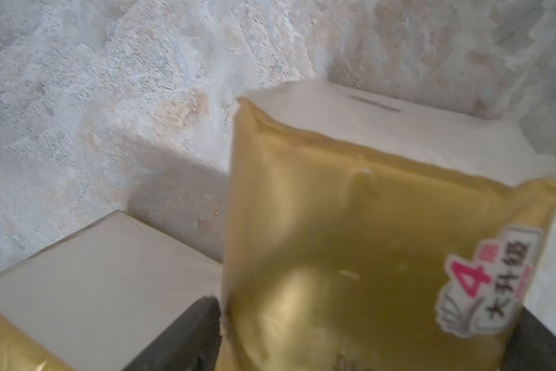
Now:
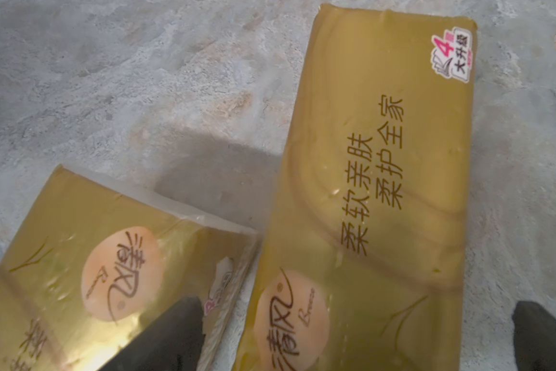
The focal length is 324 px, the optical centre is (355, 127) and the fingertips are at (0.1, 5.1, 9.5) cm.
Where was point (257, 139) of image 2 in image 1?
[223, 161]
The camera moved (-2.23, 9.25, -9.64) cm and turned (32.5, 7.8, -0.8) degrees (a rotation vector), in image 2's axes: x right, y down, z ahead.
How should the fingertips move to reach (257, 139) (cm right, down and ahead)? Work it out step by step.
Same point in image 1: (223, 161)
Lens distortion: small
Without the rotation = (223, 161) rotated by (-32.5, -7.8, 0.8) degrees = (117, 395)
Parallax in y = 395 - 139 = 256 px
Pixels from centre = 395 - 127 = 268 px
Depth = (focal length × move down - pixels from centre × move ahead) / parallax = (324 × 9.25 - 268 × (-9.64)) / 256 = (2997 - (-2583.52)) / 256 = 5580.52 / 256 = 21.8 cm
Right of the camera = (x - centre x) × depth / focal length = (257 - 355) × 21.8 / 324 = -6.6 cm
Down from the camera = (y - centre y) × depth / focal length = (139 - 127) × 21.8 / 324 = 0.8 cm
Offset = (right, down, depth) - fingertips = (-6.6, 0.8, 21.8) - (0.1, 5.1, 9.5) = (-6.7, -4.3, 12.3) cm
Is that point where the fingertips would close? no
